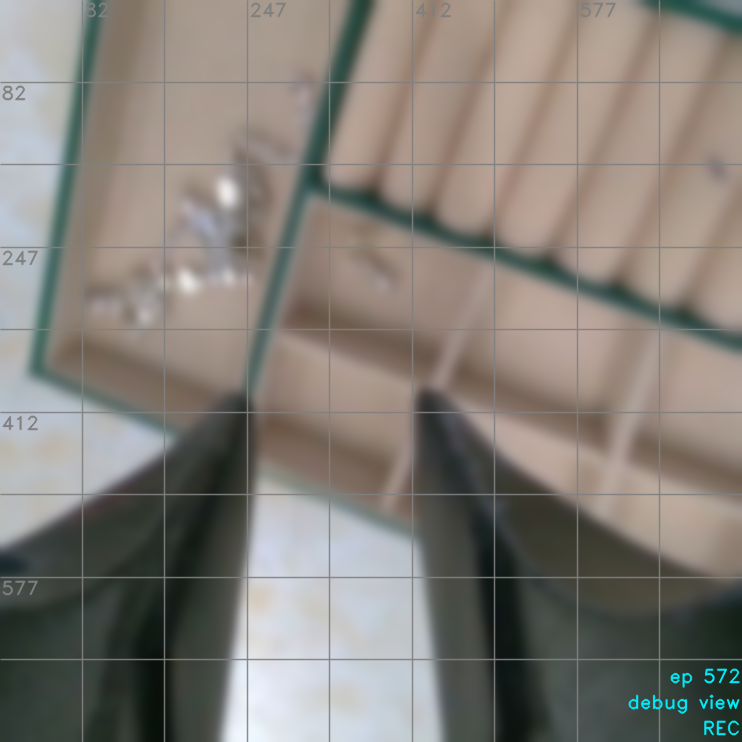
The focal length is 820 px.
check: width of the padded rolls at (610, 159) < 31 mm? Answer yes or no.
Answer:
yes
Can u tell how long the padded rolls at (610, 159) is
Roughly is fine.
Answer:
around 61 mm
